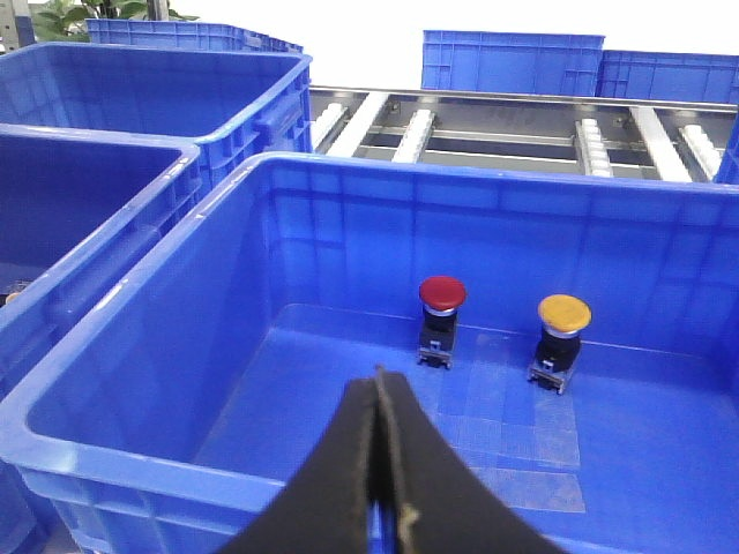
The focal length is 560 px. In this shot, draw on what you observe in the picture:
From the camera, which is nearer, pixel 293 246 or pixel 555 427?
pixel 555 427

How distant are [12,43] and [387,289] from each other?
1166mm

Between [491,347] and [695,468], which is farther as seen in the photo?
[491,347]

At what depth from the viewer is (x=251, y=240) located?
18.26 inches

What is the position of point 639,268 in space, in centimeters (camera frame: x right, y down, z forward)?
(20.9, 0.2, 44.9)

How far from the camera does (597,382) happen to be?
0.461 meters

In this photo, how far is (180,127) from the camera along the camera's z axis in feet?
2.730

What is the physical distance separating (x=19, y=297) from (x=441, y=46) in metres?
1.019

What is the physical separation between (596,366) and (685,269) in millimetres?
104

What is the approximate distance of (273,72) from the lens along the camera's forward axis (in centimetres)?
75.3

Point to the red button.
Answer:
[442, 294]

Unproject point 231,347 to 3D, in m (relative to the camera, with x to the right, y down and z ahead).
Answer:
(-0.113, 0.066, 0.449)

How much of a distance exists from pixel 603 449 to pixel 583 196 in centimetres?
18.5

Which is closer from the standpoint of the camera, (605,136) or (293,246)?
(293,246)

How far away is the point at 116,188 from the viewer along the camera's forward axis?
52.0cm

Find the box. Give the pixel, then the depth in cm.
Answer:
(346,231), 49.3 cm

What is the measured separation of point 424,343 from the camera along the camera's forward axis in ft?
1.540

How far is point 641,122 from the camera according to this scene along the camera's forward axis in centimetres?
103.9

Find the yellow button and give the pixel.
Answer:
(565, 313)

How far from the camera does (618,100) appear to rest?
1.113 m

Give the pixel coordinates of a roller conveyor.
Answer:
(508, 127)
